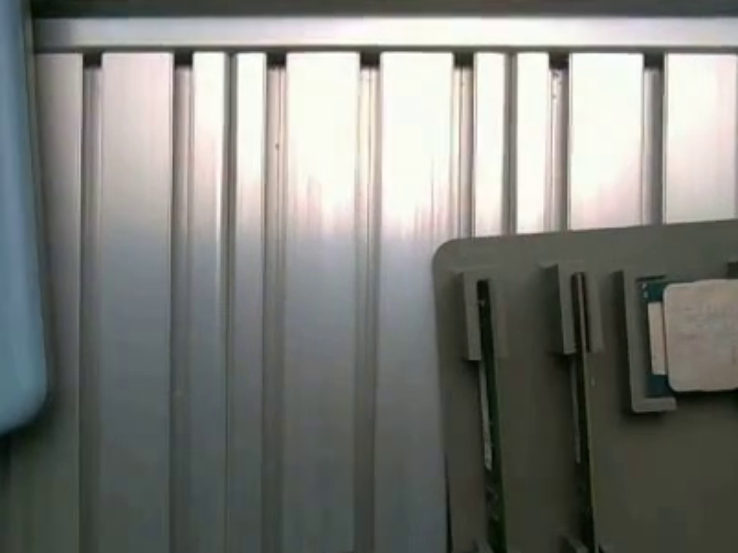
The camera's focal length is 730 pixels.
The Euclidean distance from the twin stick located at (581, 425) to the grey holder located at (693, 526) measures 65 millimetres.
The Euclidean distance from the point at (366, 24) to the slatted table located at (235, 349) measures 148 millimetres.
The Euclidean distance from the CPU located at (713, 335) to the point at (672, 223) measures 51 millimetres.
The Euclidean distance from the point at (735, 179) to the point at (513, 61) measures 105 millimetres.
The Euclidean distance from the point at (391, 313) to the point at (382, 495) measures 76 millimetres.
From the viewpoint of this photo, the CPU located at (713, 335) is 281 millimetres away.
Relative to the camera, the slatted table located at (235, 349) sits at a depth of 303 millimetres.
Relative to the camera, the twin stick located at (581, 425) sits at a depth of 282 millimetres.
